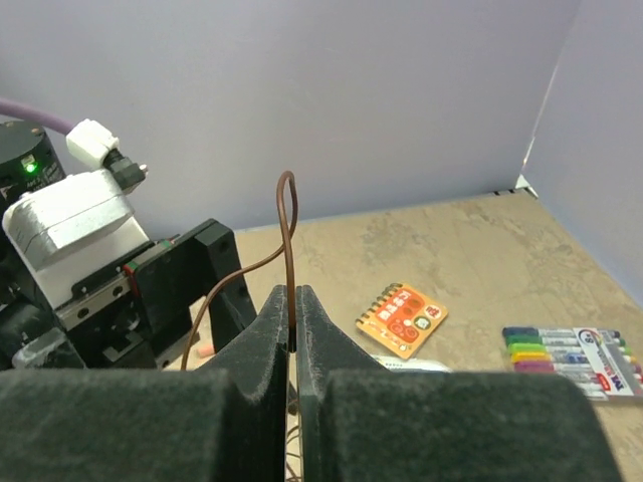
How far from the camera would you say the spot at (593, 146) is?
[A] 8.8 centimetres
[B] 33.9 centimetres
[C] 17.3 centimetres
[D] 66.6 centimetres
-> D
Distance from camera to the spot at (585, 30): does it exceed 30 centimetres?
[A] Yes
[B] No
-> A
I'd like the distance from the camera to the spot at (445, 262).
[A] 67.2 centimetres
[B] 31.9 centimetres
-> A
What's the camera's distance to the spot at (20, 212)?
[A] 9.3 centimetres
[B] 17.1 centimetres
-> B
